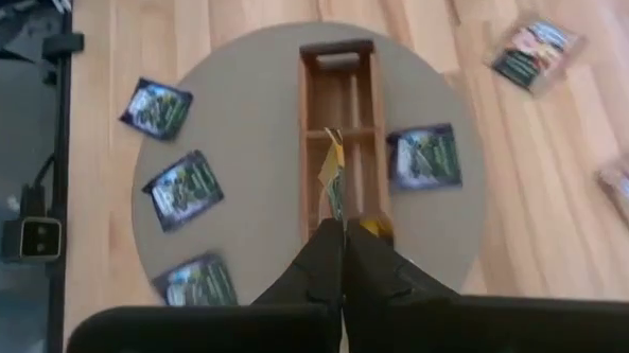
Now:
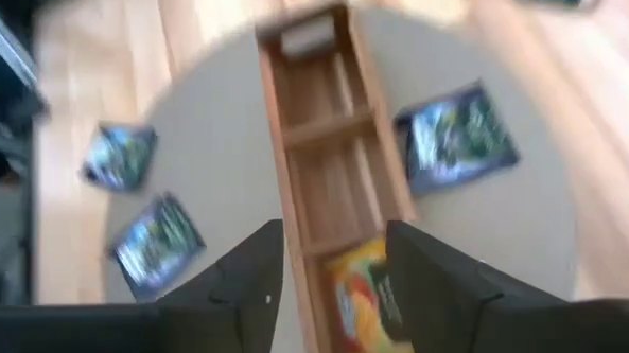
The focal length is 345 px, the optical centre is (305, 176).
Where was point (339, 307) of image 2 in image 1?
hidden
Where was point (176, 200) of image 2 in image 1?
[204, 158]
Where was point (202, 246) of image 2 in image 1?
[221, 198]
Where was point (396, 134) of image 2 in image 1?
[386, 148]
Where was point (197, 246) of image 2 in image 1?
[218, 197]
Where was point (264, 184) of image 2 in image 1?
[279, 160]
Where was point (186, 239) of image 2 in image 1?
[210, 190]
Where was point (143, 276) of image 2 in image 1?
[170, 210]
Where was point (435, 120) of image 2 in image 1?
[413, 143]
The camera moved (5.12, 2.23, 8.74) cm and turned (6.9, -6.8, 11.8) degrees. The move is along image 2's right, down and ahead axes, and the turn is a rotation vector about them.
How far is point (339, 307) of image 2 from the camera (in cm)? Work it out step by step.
In image 1: hidden, so can't triangulate
Depth by eye ≈ 21.2 cm
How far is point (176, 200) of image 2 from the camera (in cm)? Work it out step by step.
In image 1: (204, 158)
Lens distortion: small
Without the rotation = (204, 158) rotated by (-6.9, 6.8, -11.8) degrees = (249, 216)
Shift in x = 249 - 176 = 73 px
Pixels from centre = 249 - 305 = -56 px
Depth = (focal length · move right - pixels from centre · move ahead) / shift = (345 · 5.12 - (-56) · 8.74) / 73 = (1766.4 - (-489.44)) / 73 = 2255.84 / 73 = 30.9 cm
